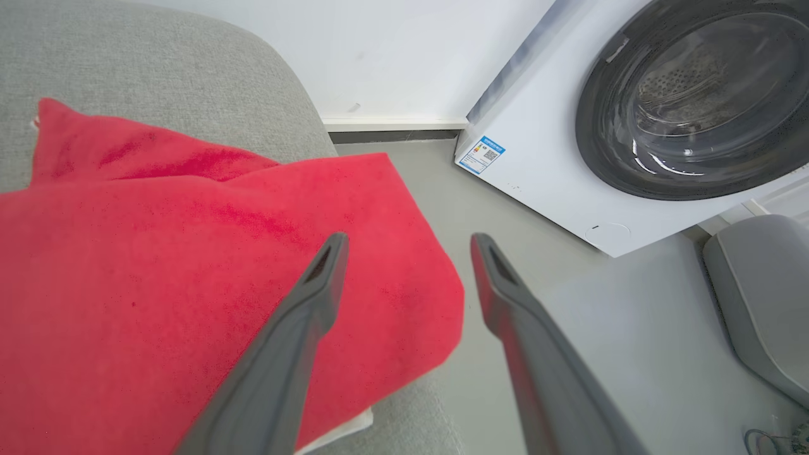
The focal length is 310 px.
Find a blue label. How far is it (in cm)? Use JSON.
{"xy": [480, 155], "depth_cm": 81.1}
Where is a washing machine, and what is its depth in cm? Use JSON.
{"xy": [682, 95], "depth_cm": 55.5}
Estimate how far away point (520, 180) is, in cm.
82.3
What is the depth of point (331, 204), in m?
0.170
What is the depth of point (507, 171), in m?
0.818
